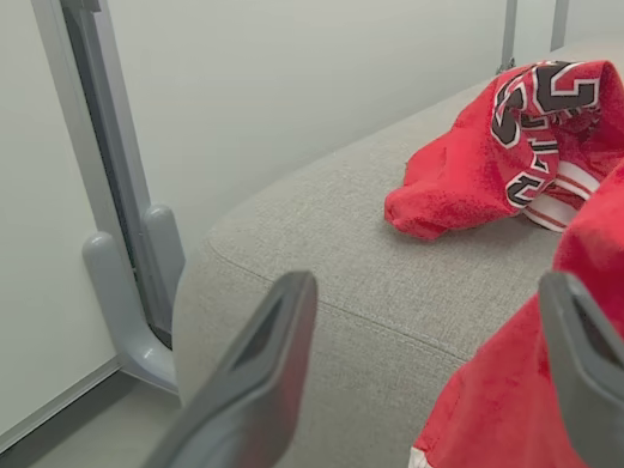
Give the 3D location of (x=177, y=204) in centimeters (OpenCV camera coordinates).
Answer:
(-16.3, -3.8, 79.6)

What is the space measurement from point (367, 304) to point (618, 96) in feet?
0.673

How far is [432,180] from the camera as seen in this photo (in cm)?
40.7

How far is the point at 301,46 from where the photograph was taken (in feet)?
2.890

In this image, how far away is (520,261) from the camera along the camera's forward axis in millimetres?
367

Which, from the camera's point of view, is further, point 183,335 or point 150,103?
point 150,103

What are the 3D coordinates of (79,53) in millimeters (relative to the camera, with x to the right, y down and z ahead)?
(-229, -183, 657)

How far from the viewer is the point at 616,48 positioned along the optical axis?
33.56 inches

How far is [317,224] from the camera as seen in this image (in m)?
0.457

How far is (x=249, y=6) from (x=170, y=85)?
0.504 ft

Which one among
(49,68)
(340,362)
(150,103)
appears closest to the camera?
(340,362)

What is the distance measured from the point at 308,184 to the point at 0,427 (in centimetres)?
43.4

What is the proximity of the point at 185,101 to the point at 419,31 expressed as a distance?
541 millimetres

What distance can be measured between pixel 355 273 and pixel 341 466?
132 millimetres

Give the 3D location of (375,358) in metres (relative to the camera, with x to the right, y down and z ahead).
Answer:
(0.040, 0.078, 0.364)

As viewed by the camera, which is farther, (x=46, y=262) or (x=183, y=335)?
(x=46, y=262)

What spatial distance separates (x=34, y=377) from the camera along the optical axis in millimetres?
699

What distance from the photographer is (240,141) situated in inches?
33.21

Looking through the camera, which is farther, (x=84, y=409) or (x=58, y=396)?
(x=84, y=409)

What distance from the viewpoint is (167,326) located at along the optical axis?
832mm

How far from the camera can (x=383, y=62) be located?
1046 millimetres

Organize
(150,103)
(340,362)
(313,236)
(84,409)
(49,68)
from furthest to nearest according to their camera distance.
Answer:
(84,409)
(150,103)
(49,68)
(313,236)
(340,362)

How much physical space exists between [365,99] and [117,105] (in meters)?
0.467
